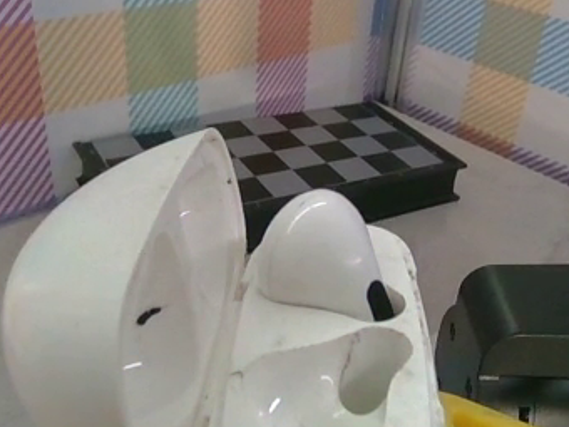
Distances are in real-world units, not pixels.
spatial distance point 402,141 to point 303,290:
0.67 meters
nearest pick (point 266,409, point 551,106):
point 266,409
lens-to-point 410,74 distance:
0.96 meters
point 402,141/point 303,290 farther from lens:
point 402,141
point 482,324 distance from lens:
0.20 meters
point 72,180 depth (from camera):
0.67 meters
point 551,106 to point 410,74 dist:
0.22 meters
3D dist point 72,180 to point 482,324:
0.54 meters
